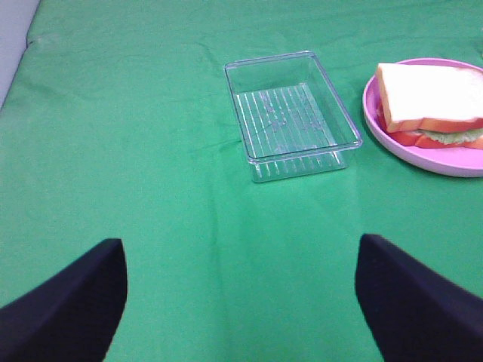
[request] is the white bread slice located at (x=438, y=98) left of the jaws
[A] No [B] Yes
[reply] A
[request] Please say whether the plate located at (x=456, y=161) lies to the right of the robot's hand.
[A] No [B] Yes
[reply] B
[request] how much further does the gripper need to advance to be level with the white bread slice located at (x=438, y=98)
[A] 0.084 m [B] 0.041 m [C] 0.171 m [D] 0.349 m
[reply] D
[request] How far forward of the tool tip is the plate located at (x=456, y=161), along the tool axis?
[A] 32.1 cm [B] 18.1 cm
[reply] A
